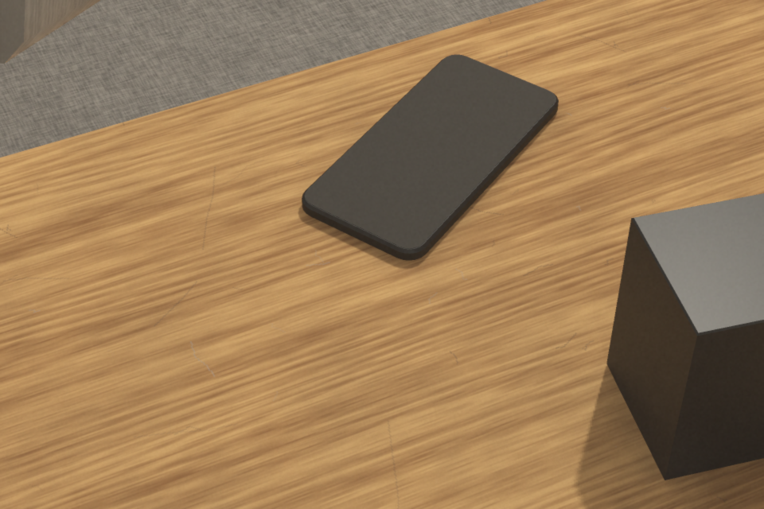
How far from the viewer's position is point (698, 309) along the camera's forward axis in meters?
0.664

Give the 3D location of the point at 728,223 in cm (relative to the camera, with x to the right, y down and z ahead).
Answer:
(15.0, -1.4, 70.1)

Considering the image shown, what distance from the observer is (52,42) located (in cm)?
191.8

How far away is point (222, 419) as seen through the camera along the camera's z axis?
0.744m

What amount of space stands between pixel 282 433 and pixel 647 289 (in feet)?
0.584

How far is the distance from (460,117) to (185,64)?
41.42 inches

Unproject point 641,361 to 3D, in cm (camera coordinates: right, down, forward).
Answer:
(11.6, 4.8, 72.4)

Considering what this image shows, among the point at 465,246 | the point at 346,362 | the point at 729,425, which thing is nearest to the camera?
the point at 729,425

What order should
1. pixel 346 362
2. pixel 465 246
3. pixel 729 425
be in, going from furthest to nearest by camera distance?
pixel 465 246, pixel 346 362, pixel 729 425

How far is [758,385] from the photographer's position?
0.691 metres

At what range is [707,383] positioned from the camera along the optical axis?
0.680 m

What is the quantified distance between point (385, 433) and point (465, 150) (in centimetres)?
19.3

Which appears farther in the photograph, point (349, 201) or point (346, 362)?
point (349, 201)

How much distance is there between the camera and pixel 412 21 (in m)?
1.958

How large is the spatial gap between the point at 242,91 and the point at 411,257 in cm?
16.4

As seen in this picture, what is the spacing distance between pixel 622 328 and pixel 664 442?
0.188 ft

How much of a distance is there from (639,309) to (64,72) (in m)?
1.282

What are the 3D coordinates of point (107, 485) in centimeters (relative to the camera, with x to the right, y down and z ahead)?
(-12.1, 10.2, 71.7)

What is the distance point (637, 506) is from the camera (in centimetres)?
71.3

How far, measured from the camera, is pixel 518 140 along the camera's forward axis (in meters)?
0.874

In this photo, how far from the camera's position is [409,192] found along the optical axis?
844mm

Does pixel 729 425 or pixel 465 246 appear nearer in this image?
pixel 729 425
